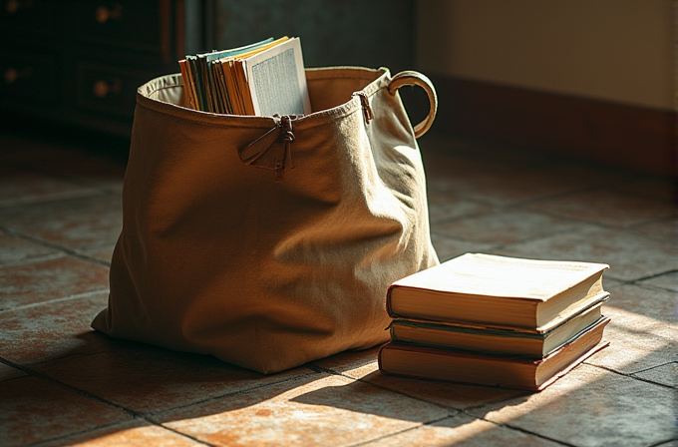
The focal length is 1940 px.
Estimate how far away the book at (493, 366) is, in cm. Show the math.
Endpoints: (379, 369), (608, 343)
Real span: about 30.8 cm
Span in pixels = sqrt((608 - 379)^2 + (369 - 343)^2) = 230 px
Depth = focal length * real span / span in pixels = 1940 * 30.8 / 230 = 259.8 cm
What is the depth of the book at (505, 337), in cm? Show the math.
Endpoints: (391, 340), (602, 317)
Real span: about 28.2 cm
Span in pixels = sqrt((602 - 391)^2 + (340 - 317)^2) = 212 px
Depth = focal length * real span / span in pixels = 1940 * 28.2 / 212 = 258.1 cm
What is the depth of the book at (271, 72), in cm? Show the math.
Endpoints: (292, 37), (292, 115)
Real span: about 11.1 cm
Span in pixels = 115 - 37 = 78 px
Depth = focal length * real span / span in pixels = 1940 * 11.1 / 78 = 276.1 cm
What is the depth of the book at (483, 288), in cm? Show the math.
Endpoints: (391, 284), (596, 301)
Real span: about 27.5 cm
Span in pixels = sqrt((596 - 391)^2 + (301 - 284)^2) = 206 px
Depth = focal length * real span / span in pixels = 1940 * 27.5 / 206 = 259.0 cm
